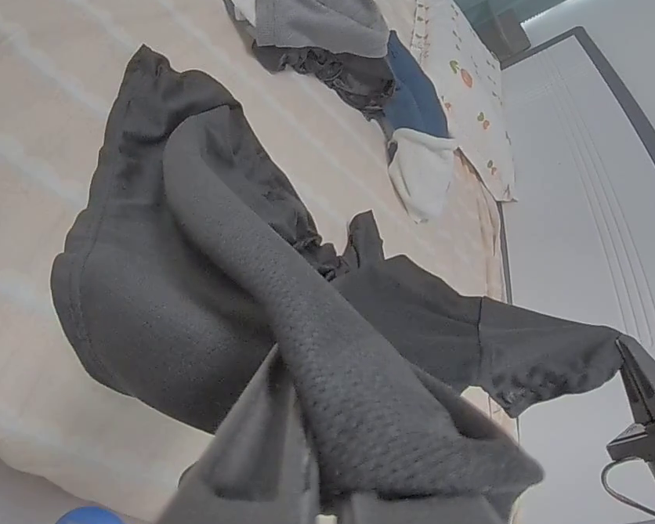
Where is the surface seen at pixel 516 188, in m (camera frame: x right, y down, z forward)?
(0.495, -0.171, 0.998)

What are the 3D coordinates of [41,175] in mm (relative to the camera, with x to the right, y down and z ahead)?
(-195, -47, 238)

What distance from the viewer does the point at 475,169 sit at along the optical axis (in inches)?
37.58

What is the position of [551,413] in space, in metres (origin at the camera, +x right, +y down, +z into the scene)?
(0.389, 0.289, 0.687)

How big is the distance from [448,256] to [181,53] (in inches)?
22.18

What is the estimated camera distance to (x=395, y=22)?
0.879m

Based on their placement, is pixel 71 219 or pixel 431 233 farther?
pixel 431 233

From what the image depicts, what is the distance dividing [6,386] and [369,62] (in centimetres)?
54.0

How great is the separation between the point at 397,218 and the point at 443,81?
1.318 feet

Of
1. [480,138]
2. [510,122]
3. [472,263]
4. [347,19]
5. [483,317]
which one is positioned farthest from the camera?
[510,122]

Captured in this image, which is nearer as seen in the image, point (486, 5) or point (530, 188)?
point (530, 188)

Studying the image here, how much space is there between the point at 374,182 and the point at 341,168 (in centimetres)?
7.5

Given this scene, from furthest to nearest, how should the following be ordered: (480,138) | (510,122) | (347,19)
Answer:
(510,122) > (480,138) > (347,19)

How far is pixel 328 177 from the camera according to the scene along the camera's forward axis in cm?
50.4

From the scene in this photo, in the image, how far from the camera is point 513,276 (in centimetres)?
88.2

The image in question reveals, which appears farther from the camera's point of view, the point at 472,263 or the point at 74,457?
the point at 472,263

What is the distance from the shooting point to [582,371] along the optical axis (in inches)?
10.96

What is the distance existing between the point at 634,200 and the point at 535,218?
23.2cm

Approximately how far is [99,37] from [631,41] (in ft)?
4.702

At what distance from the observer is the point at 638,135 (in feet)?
2.659

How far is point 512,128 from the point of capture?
110.9 centimetres

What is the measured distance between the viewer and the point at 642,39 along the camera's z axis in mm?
932

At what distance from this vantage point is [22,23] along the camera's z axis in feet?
0.736
